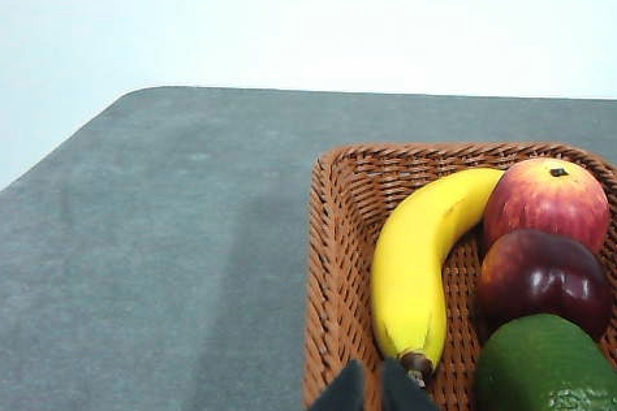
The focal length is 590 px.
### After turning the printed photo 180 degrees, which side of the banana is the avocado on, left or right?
left

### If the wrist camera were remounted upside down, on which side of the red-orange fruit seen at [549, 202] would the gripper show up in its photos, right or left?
right

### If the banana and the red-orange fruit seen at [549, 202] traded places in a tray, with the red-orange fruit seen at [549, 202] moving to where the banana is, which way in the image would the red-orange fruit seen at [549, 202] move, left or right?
left

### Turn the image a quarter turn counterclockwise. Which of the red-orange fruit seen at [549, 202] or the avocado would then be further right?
the avocado

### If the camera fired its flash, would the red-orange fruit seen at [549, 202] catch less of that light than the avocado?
yes

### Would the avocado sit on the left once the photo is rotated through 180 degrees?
yes

